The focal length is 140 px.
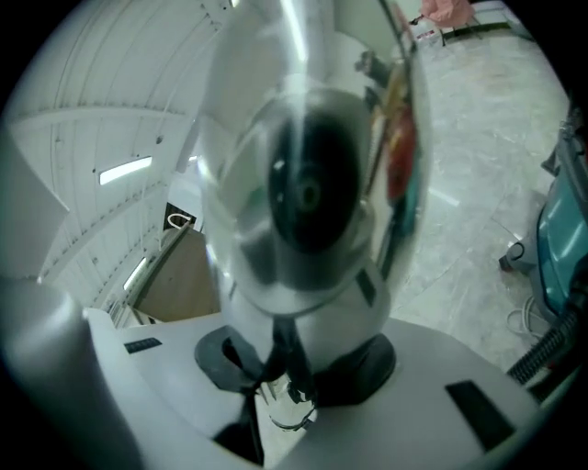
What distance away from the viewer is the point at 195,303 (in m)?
0.42

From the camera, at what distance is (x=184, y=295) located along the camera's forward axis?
411 mm

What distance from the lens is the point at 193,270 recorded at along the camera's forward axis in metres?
0.51

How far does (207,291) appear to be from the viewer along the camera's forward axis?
0.48m

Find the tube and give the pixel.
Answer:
(542,353)

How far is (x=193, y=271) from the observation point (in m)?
0.50
